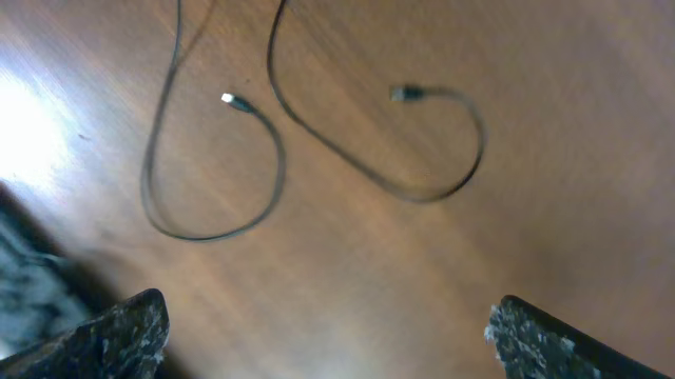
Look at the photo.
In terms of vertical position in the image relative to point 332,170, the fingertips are further down.
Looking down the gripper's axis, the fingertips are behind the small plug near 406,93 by 0.296 meters.
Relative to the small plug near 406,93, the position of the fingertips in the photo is lower.
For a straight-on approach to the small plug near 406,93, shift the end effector 0.071 meters right and 0.006 meters up.
